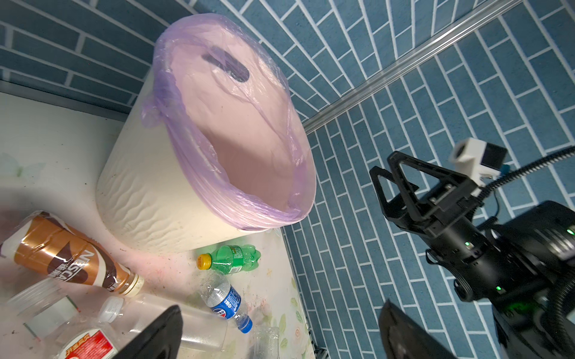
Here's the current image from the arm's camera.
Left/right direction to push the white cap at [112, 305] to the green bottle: right.
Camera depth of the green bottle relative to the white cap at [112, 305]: farther.
